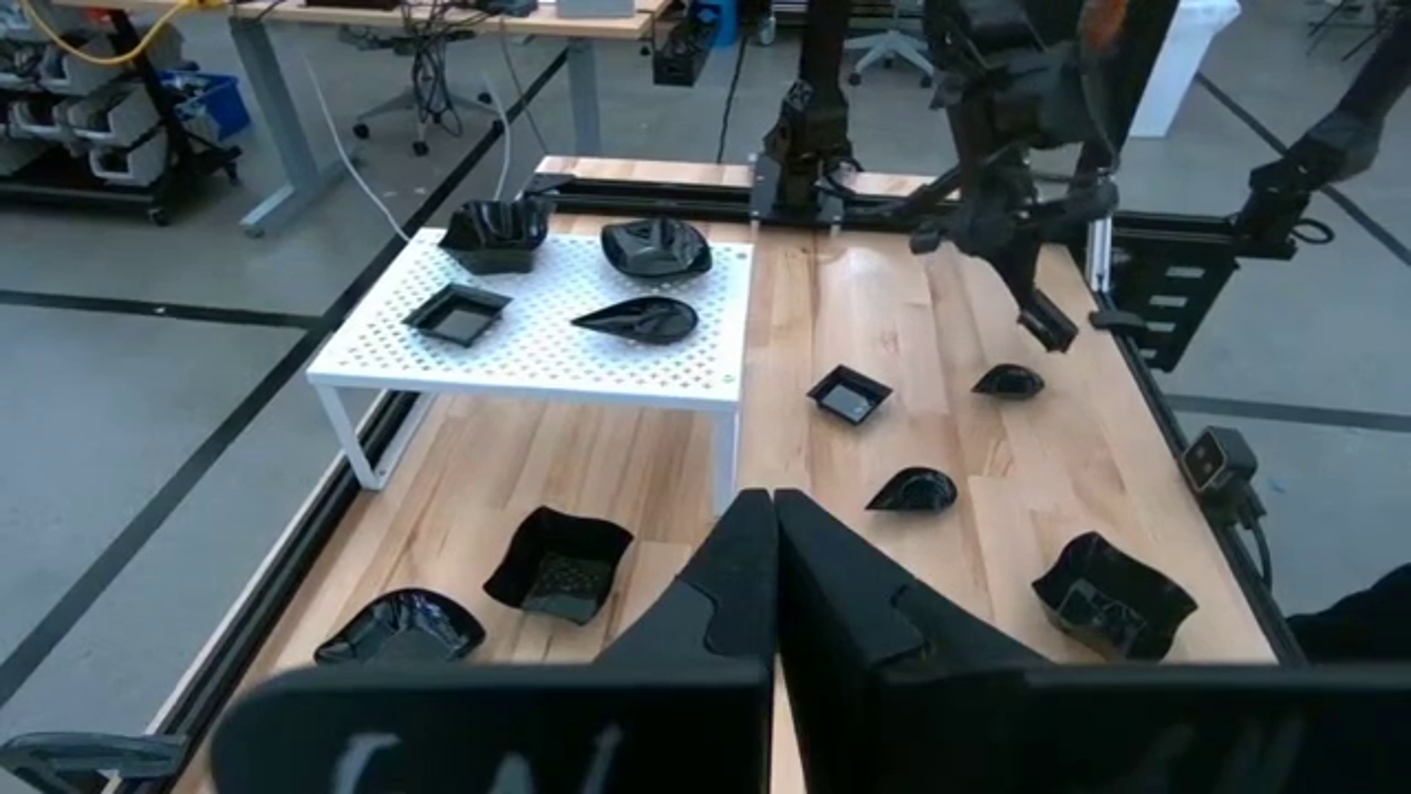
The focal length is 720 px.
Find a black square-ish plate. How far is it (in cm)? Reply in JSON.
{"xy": [552, 581], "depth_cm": 52.5}
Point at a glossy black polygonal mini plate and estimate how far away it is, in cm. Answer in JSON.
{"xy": [413, 627], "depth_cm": 48.5}
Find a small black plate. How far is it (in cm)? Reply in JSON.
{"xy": [453, 318], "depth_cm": 54.9}
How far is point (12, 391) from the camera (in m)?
1.942
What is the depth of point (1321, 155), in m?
0.814
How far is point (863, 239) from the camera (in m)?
0.952
